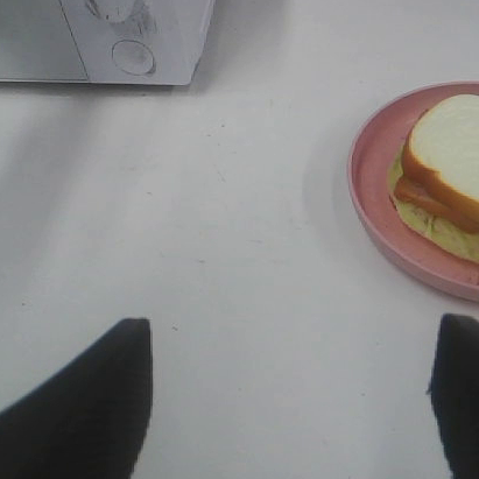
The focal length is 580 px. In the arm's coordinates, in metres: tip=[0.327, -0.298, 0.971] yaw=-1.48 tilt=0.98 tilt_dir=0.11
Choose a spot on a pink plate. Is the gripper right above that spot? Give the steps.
Pink plate: at (380, 224)
Spot straight below the gripper: below the image
Offset right in the image ≈ 0.064 m
Offset up in the image ≈ 0.190 m
Image right, in the arm's axes = (cos(yaw), sin(yaw)) = (cos(-1.48), sin(-1.48)) = (0.091, -0.996)
Image up, in the arm's axes = (-sin(yaw), cos(yaw)) = (0.996, 0.091)
Move = offset right · image right + offset up · image up = 0.064 · (0.091, -0.996) + 0.190 · (0.996, 0.091) = (0.195, -0.046) m
Goal = tip + move = (0.327, -0.298) + (0.195, -0.046) = (0.522, -0.344) m
Length of the move = √(0.195² + (-0.046)²) = 0.200 m
Lined up (within 0.02 m)? 0.200 ≥ 0.02, so no
